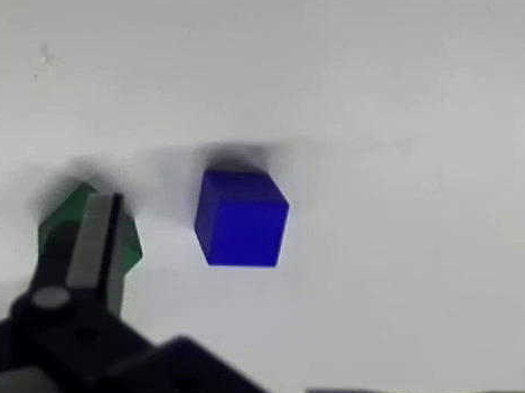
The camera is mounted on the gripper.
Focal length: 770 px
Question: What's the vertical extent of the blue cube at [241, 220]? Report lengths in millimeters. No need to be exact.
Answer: It's 51 millimetres tall.

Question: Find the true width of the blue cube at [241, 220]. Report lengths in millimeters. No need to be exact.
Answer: That'd be about 61 millimetres.

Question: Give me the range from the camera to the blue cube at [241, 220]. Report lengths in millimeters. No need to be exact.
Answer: It's 506 millimetres away.

